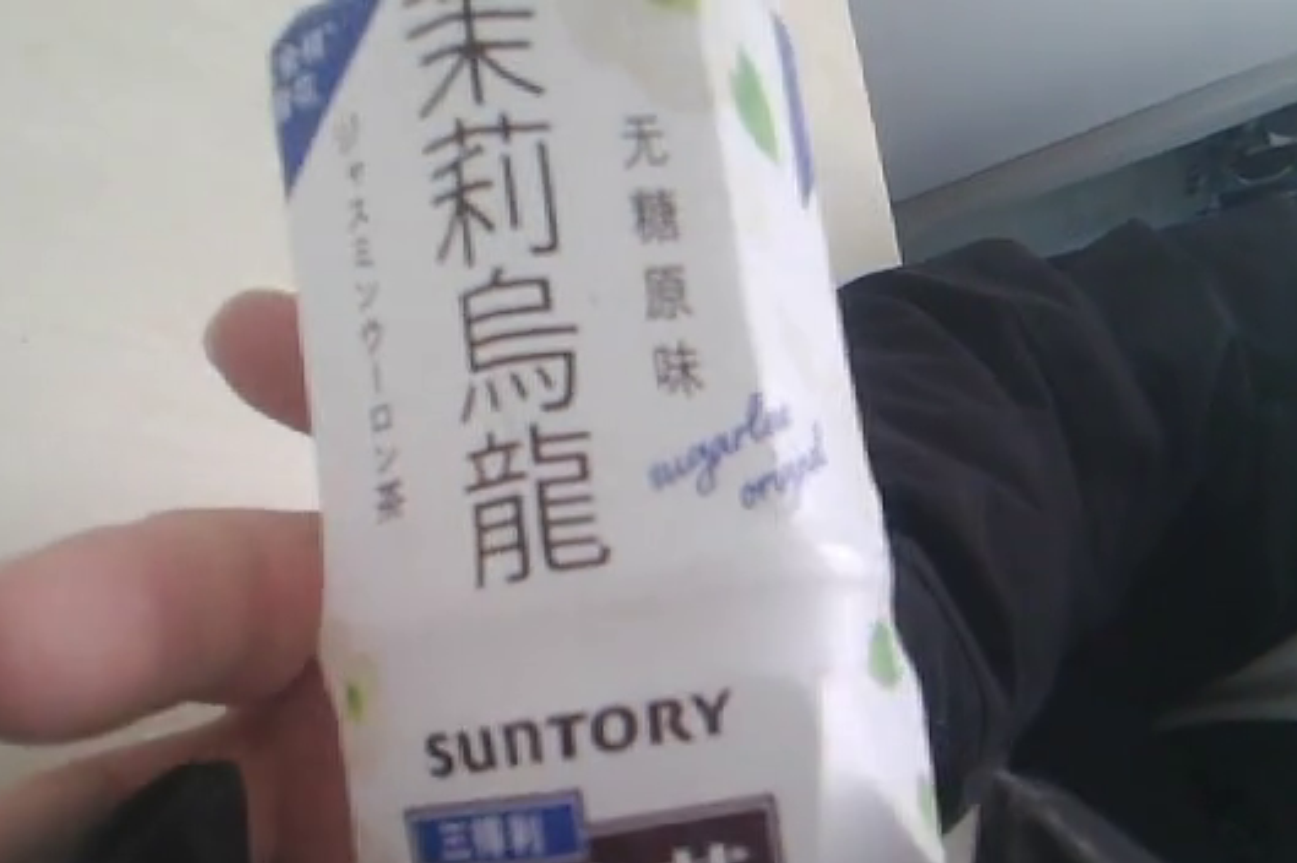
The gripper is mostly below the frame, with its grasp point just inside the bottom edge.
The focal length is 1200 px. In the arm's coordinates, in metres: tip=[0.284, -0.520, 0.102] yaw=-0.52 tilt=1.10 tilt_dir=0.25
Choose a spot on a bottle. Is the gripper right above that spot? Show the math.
Bottle: pixel (619, 636)
Spot straight below the gripper: (628, 855)
Offset right in the image ≈ -0.029 m
Offset up in the image ≈ 0.014 m
Image right, in the arm's axes = (cos(yaw), sin(yaw)) = (cos(-0.52), sin(-0.52)) = (0.868, -0.497)
Image up, in the arm's axes = (-sin(yaw), cos(yaw)) = (0.497, 0.868)
Move = offset right × image right + offset up × image up = -0.029 × (0.868, -0.497) + 0.014 × (0.497, 0.868) = (-0.018, 0.027) m
New position = tip + move = (0.284, -0.520) + (-0.018, 0.027) = (0.266, -0.493) m
Distance to move = √((-0.018)² + 0.027²) = 0.032 m
Lined up (within 0.02 m)? 0.032 ≥ 0.02, so no
